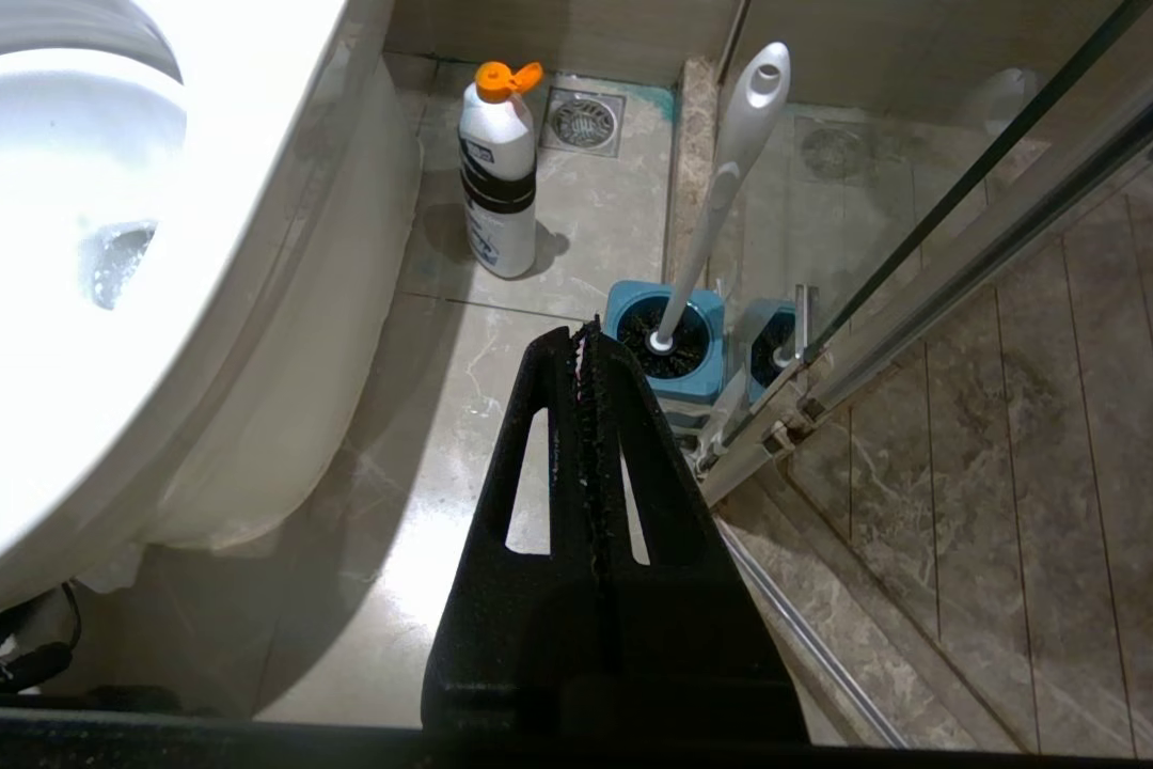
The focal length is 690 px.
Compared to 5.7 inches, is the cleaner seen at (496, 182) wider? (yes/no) No.
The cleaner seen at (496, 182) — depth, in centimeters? Roughly 61.9 centimeters.
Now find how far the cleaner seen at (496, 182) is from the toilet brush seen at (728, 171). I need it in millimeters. Roughly 287 millimeters.
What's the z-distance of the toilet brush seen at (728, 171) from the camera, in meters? Roughly 0.372 meters.
